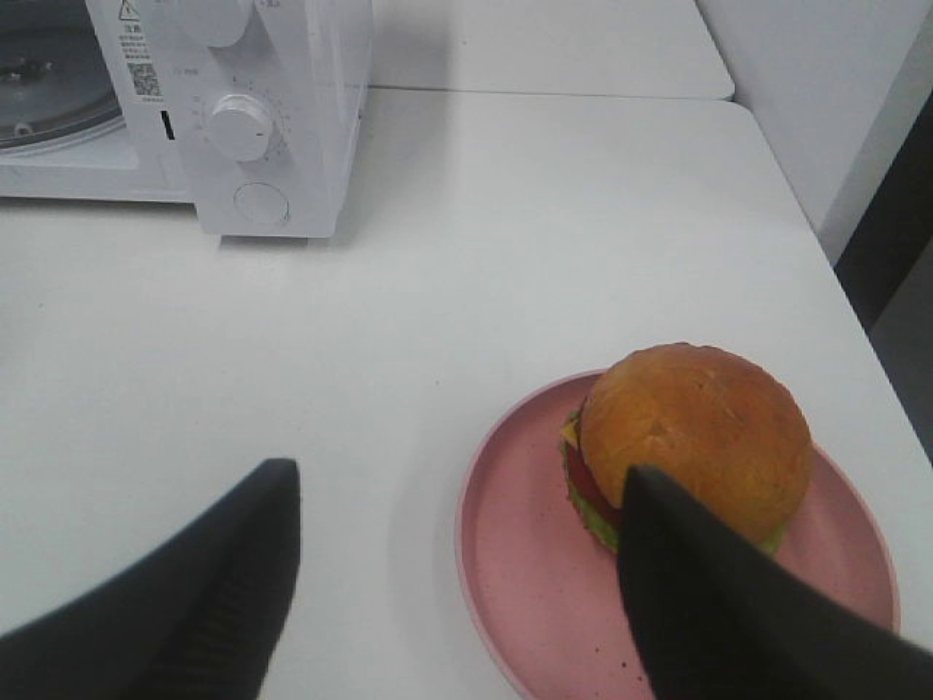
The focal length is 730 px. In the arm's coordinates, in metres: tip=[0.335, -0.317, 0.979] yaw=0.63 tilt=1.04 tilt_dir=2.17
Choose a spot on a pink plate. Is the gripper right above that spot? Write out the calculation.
Pink plate: at (518, 576)
Where the gripper would land: below the image
Offset right in the image ≈ 0.039 m
Offset up in the image ≈ 0.069 m
Image right, in the arm's axes = (cos(yaw), sin(yaw)) = (cos(0.63), sin(0.63)) = (0.808, 0.589)
Image up, in the arm's axes = (-sin(yaw), cos(yaw)) = (-0.589, 0.808)
Move = offset right · image right + offset up · image up = 0.039 · (0.808, 0.589) + 0.069 · (-0.589, 0.808) = (-0.009, 0.079) m
Target = tip + move = (0.335, -0.317) + (-0.009, 0.079) = (0.326, -0.238) m
Distance to move = √((-0.009)² + 0.079²) = 0.080 m
Lined up (within 0.02 m)? 0.080 ≥ 0.02, so no
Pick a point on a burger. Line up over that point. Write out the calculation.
Burger: at (693, 439)
Where the gripper would land: below the image
Offset right in the image ≈ 0.101 m
Offset up in the image ≈ 0.094 m
Image right, in the arm's axes = (cos(yaw), sin(yaw)) = (cos(0.63), sin(0.63)) = (0.808, 0.589)
Image up, in the arm's axes = (-sin(yaw), cos(yaw)) = (-0.589, 0.808)
Move = offset right · image right + offset up · image up = 0.101 · (0.808, 0.589) + 0.094 · (-0.589, 0.808) = (0.026, 0.135) m
Target = tip + move = (0.335, -0.317) + (0.026, 0.135) = (0.361, -0.182) m
Distance to move = √(0.026² + 0.135²) = 0.137 m
Lined up already (within 0.02 m)? 0.137 ≥ 0.02, so no
